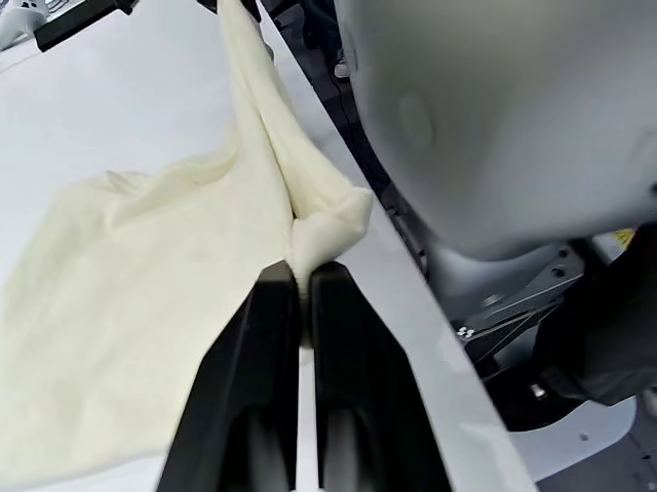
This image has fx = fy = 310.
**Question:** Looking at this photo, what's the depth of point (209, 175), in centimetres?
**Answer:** 27 cm

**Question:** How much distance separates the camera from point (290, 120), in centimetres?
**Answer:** 12 cm

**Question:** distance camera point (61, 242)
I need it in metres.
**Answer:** 0.26 m

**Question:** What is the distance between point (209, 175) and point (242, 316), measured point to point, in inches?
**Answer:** 9 in

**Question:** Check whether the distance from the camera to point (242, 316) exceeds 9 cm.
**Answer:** No

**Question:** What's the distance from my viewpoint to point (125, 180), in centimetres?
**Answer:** 28 cm

